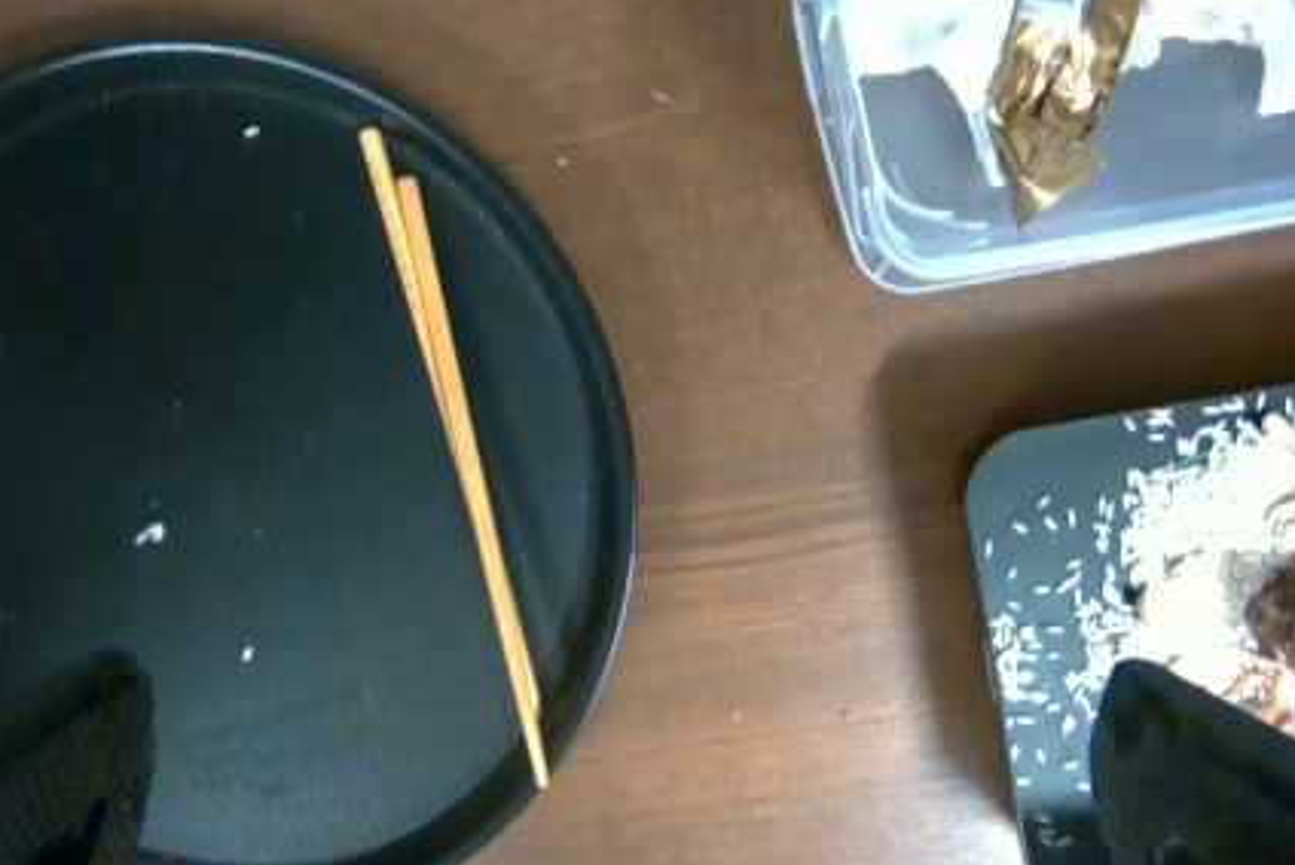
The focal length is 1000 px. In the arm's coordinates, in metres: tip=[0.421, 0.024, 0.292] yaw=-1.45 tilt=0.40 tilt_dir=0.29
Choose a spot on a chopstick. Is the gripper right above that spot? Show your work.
Chopstick: at (398, 197)
Where the gripper would land: (674, 406)
Error right in the image ~ -0.108 m
Error up in the image ~ 0.082 m
Image right, in the arm's axes = (cos(yaw), sin(yaw)) = (cos(-1.45), sin(-1.45)) = (0.121, -0.993)
Image up, in the arm's axes = (-sin(yaw), cos(yaw)) = (0.993, 0.121)
Move = error right * image right + error up * image up = -0.108 * (0.121, -0.993) + 0.082 * (0.993, 0.121) = (0.068, 0.117) m
New position = tip + move = (0.421, 0.024) + (0.068, 0.117) = (0.489, 0.141) m
Distance to move = sqrt(0.068**2 + 0.117**2) = 0.135 m
Lined up (within 0.02 m)? 0.135 >= 0.02, so no
